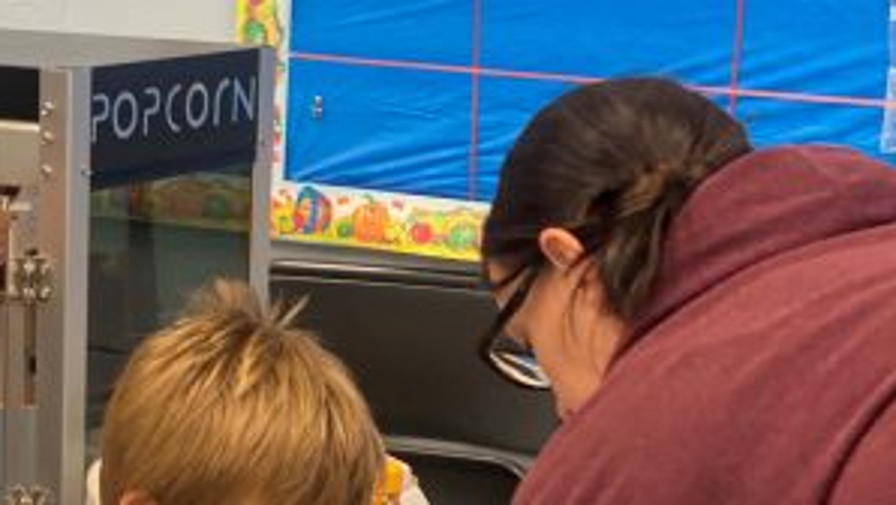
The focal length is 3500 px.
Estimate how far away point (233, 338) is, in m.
2.978
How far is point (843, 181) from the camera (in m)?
2.822
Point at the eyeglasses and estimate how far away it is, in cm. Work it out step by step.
Position in the image: (506, 347)
Opposite edges: (512, 275), (515, 383)
Span in pixels = √((515 − 512)² + (383 − 275)²) = 108 px
Actual span ≈ 10.7 cm
Distance from the camera = focal length × actual span ÷ span in pixels = 3500 × 10.7 ÷ 108 = 346.8 cm
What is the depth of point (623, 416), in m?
2.780
